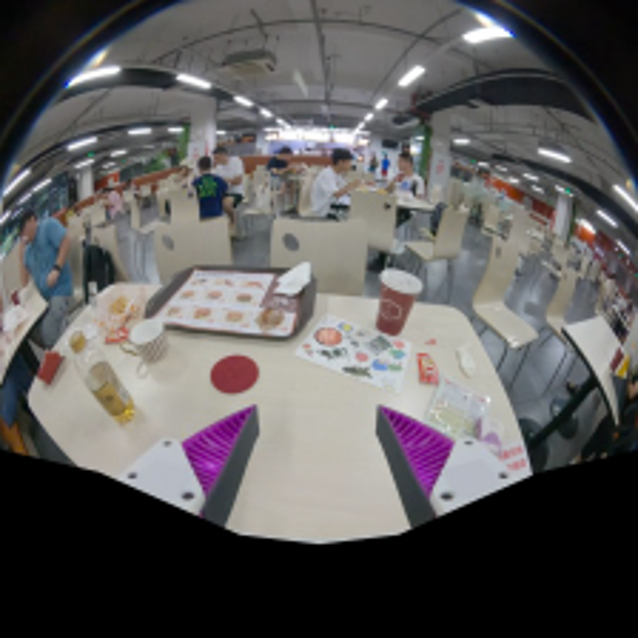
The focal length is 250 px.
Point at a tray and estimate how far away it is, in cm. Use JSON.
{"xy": [229, 297], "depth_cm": 59.5}
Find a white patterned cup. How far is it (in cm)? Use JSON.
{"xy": [149, 337], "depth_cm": 39.1}
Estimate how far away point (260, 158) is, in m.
4.768
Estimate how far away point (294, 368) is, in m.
0.442
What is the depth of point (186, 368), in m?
0.415
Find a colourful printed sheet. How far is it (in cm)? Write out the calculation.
Position in the image: (357, 351)
Edge pixels: (312, 335), (406, 369)
Size in the image = sqrt((406 - 312)^2 + (369 - 335)^2) = 100 px
Physical size ≈ 20.3 cm
Depth = focal length * physical size / size in the image = 250 * 20.3 / 100 = 50.8 cm
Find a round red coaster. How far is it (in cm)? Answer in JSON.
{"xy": [234, 374], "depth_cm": 42.0}
